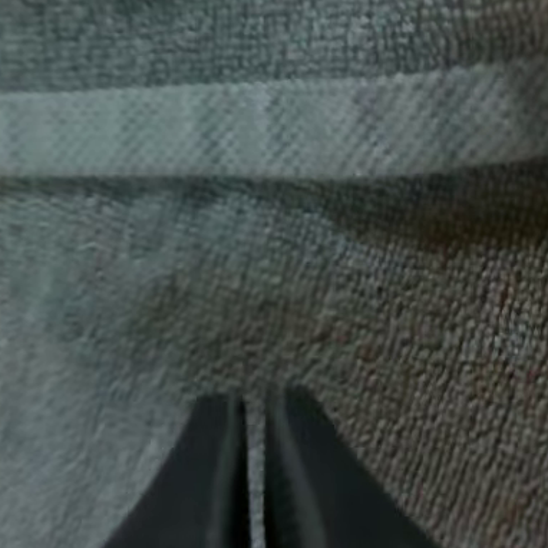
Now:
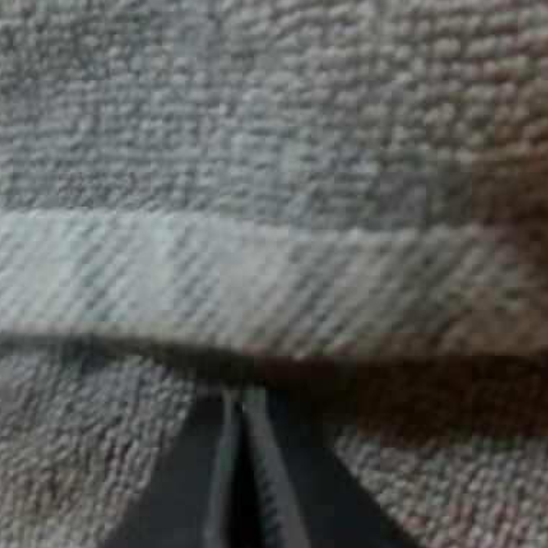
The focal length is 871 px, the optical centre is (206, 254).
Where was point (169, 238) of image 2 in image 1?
[266, 99]
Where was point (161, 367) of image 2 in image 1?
[254, 200]
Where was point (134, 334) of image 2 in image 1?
[238, 172]
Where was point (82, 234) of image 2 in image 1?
[202, 101]
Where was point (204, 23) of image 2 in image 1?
out of view
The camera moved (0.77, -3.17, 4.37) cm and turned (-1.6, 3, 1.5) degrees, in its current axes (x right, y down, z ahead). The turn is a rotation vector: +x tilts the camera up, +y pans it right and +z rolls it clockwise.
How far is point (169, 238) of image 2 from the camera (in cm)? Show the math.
Match in image 1: (266, 99)
Lens distortion: small
With the camera's turn undone = (266, 99) rotated by (1.6, -3, -1.5) degrees = (216, 73)
Parallax in y = 73 - 238 = -165 px
Pixels from centre = 73 - 254 = -181 px
Depth = (focal length × move down - pixels from centre × move ahead) / parallax = (871 × (-3.17) - (-181) × 4.37) / (-165) = (-2761.07 - (-790.97)) / (-165) = -1970.1 / (-165) = 11.9 cm
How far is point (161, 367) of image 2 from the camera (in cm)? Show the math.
Match in image 1: (254, 200)
Lens distortion: small
With the camera's turn undone = (254, 200) rotated by (1.6, -3, -1.5) degrees = (207, 175)
Parallax in y = 175 - 367 = -192 px
Pixels from centre = 175 - 254 = -79 px
Depth = (focal length × move down - pixels from centre × move ahead) / parallax = (871 × (-3.17) - (-79) × 4.37) / (-192) = (-2761.07 - (-345.23)) / (-192) = -2415.84 / (-192) = 12.6 cm
